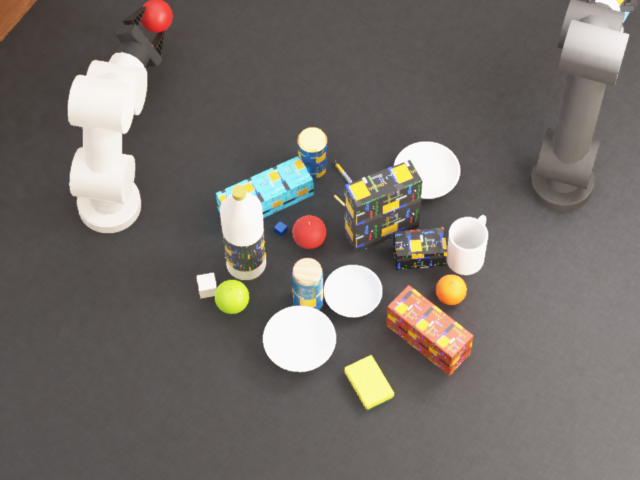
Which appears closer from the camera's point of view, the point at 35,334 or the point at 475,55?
the point at 35,334

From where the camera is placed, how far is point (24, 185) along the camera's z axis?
144.70 inches

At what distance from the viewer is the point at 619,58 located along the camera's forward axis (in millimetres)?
3203

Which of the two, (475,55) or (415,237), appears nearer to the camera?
(415,237)

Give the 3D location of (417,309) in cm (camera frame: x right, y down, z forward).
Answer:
(20.8, 14.8, 340.9)

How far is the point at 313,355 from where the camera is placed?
11.332 feet

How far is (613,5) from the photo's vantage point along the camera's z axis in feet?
11.633

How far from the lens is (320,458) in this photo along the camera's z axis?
334.3 centimetres

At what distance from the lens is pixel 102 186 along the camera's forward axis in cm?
347.9

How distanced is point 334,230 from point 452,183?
11.45 inches

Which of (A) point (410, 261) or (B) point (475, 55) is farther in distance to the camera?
(B) point (475, 55)

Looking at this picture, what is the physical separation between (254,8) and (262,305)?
816 millimetres

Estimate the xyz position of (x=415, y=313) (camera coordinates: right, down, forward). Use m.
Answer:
(0.203, 0.156, 3.404)

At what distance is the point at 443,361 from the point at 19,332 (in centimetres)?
92.4

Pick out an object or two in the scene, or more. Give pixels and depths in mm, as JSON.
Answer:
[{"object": "mug", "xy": [467, 245], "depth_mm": 3585}, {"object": "box", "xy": [276, 186], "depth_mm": 3586}]

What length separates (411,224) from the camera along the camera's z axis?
3.583 m

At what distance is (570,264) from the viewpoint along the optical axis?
3564 mm

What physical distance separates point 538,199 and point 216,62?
2.763 feet
